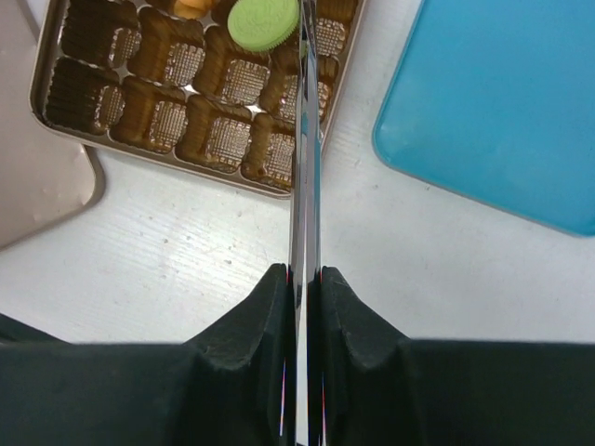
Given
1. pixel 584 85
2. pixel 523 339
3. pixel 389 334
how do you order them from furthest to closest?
pixel 523 339 > pixel 584 85 > pixel 389 334

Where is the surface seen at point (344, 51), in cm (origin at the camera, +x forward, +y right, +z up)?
(23.7, 2.8, 10.1)

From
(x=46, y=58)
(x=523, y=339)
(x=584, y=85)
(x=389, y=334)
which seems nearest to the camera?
(x=389, y=334)

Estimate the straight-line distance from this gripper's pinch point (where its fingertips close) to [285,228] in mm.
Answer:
154

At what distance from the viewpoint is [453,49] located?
0.924 feet

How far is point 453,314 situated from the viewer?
299mm

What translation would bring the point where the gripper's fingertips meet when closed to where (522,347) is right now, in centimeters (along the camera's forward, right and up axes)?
(-11.6, 1.7, 0.7)

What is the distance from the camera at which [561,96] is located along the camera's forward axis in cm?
27.9

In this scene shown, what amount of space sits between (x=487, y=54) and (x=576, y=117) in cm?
7.9

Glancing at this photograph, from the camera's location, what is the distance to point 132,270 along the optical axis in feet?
1.026

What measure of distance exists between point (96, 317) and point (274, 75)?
22.9 cm

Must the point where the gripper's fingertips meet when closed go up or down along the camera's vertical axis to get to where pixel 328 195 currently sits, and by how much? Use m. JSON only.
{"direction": "up", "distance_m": 0.038}

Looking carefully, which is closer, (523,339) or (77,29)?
(77,29)

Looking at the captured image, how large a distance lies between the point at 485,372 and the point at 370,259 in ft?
0.889

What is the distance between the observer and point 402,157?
0.291 m

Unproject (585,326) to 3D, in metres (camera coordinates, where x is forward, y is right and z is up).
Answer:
(0.293, 0.216, -0.078)

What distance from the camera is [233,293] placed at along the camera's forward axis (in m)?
0.309

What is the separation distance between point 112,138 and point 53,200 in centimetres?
9.5

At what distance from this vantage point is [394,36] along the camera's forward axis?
11.18 inches

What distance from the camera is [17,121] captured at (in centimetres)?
30.6

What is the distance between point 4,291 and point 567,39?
46.2 cm

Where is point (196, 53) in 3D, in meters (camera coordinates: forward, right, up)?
(0.283, -0.070, 0.119)

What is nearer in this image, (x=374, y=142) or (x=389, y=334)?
(x=389, y=334)

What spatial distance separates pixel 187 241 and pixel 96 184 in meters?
0.078

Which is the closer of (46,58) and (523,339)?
(46,58)

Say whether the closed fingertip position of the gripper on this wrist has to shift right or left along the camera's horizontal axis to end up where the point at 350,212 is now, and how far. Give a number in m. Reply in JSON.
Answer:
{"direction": "right", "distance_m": 0.037}

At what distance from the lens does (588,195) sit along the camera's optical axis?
28.4 cm
